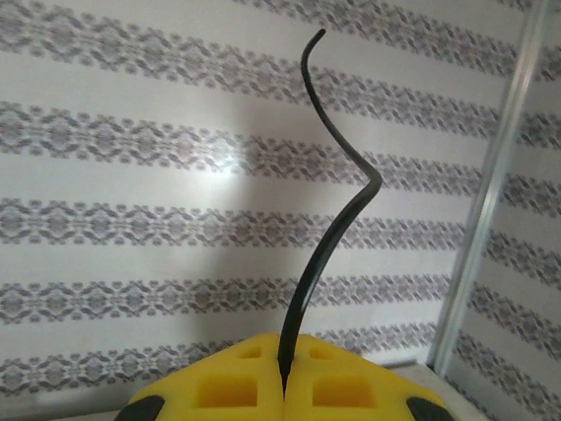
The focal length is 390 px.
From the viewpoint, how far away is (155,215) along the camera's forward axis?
641 millimetres

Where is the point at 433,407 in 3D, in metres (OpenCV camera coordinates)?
(0.025, 0.032, 0.062)

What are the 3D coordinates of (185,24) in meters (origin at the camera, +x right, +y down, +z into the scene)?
(-0.142, -0.279, 0.581)

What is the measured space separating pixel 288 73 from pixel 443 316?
725 mm

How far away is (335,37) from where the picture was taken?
67.8 centimetres

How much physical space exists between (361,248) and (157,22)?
567 millimetres

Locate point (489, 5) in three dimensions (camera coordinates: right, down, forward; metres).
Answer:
(0.425, -0.417, 0.783)

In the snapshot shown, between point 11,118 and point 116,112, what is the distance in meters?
0.135

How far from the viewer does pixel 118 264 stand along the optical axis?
2.097 ft

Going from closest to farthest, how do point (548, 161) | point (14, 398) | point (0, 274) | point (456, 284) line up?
point (0, 274) < point (14, 398) < point (548, 161) < point (456, 284)

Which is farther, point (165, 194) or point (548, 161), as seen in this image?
point (548, 161)

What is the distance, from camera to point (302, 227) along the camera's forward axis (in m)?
0.758

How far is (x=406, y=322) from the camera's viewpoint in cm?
94.8

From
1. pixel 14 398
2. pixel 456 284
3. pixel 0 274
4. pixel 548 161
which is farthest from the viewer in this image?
pixel 456 284

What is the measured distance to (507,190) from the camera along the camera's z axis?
871 millimetres

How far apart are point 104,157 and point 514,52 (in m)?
0.856

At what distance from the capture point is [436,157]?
2.742 ft

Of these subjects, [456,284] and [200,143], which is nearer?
[200,143]

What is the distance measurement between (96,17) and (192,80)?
6.00 inches

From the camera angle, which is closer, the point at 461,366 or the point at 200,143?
the point at 200,143

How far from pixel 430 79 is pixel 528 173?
0.300m

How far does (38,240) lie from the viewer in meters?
0.582

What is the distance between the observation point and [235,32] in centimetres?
61.1
